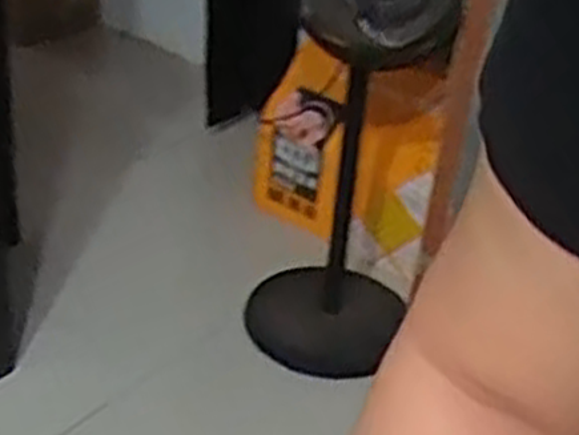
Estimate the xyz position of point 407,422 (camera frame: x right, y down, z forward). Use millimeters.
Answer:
(47, 82, 404)

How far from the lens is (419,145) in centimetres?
206.4

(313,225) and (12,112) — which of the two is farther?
(313,225)

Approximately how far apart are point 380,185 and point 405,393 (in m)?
1.667

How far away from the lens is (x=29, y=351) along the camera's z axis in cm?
185.0

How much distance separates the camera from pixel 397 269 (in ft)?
6.121

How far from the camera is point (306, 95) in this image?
208.1 cm

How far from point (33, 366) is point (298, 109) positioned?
2.439 ft

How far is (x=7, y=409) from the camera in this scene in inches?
68.34

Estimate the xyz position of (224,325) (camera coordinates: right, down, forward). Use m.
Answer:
(-0.134, 0.222, 2.083)

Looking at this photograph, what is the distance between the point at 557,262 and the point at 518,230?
19 millimetres

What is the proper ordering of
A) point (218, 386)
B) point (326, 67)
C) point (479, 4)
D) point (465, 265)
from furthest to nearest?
point (326, 67) → point (218, 386) → point (479, 4) → point (465, 265)

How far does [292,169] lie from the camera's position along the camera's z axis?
2184 millimetres

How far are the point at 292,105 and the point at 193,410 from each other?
676mm

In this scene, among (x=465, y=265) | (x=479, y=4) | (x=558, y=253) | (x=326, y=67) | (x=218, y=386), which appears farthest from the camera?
(x=326, y=67)

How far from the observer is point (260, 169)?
226.0cm

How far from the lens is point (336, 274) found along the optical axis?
2.011m

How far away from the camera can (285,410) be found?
1798 mm

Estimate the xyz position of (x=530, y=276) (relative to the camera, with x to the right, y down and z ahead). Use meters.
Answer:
(0.082, 0.020, 0.344)

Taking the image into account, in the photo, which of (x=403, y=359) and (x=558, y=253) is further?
(x=403, y=359)

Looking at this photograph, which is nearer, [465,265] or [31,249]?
[465,265]

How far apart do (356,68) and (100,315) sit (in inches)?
27.17

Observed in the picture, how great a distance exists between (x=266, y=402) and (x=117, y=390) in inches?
11.43
